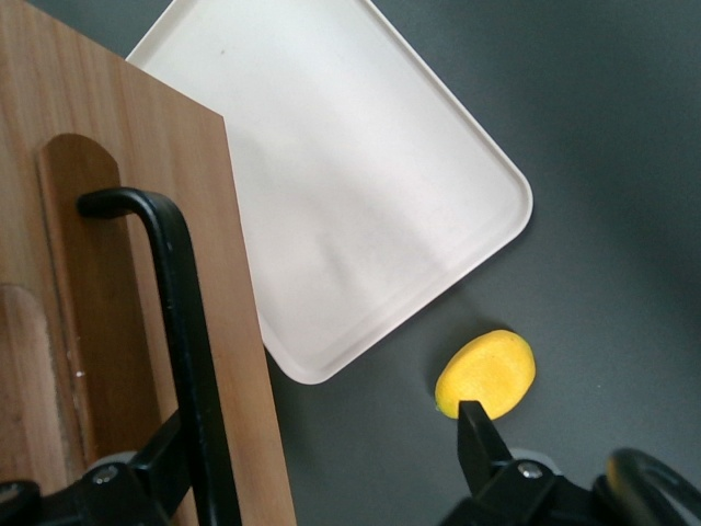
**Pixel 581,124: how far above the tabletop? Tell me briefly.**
Its height is 0.0 centimeters.

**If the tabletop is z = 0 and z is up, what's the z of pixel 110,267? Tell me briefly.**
It's 24.4 centimeters up.

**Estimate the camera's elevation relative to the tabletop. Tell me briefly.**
It's 36.2 centimeters up.

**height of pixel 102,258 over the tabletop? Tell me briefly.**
It's 24.7 centimeters up.

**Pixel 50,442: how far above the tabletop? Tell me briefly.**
Its height is 27.3 centimeters.

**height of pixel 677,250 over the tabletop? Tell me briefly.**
It's 0.0 centimeters up.

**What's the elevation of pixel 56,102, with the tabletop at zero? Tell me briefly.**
Its height is 24.6 centimeters.

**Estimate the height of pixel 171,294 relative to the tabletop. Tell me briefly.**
Its height is 26.0 centimeters.

